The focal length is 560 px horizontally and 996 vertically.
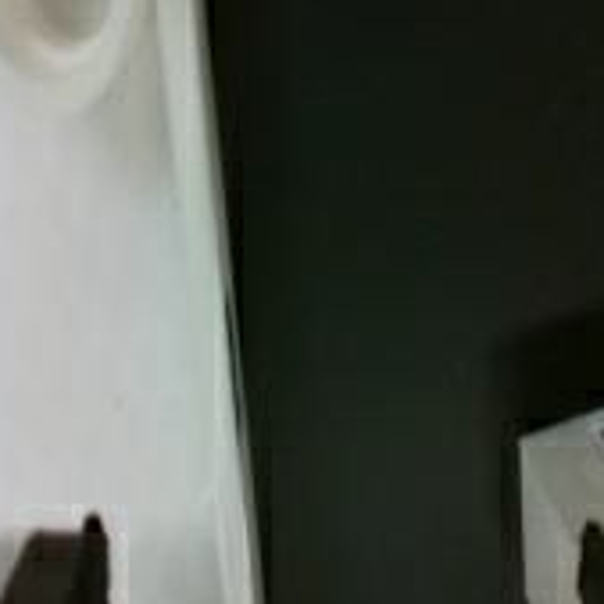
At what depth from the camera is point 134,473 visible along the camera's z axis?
0.468ft

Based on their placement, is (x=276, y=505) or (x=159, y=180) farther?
(x=276, y=505)

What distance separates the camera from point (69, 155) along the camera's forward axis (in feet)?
0.414

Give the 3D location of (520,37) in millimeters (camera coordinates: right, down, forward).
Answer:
(54, -37, 138)

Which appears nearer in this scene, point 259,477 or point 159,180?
point 159,180

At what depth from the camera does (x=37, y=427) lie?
0.450ft

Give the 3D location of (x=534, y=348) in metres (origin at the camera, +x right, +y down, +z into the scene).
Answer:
(0.064, 0.007, 0.155)

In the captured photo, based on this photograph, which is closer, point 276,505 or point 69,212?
point 69,212

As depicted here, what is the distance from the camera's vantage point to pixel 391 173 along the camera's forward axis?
142mm

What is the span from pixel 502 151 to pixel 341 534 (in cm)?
7.3

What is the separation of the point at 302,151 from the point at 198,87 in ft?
0.093

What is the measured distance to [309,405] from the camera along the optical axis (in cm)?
15.2

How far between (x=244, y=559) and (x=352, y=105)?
0.213ft

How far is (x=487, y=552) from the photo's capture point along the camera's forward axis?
6.56 inches

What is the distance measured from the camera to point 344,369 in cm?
15.1

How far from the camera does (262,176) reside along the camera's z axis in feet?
0.455

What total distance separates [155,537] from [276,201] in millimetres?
58

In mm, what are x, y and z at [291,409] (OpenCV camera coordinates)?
(-3, 16, 151)

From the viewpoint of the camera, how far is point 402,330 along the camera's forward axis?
0.151 meters

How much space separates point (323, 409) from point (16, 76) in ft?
0.280
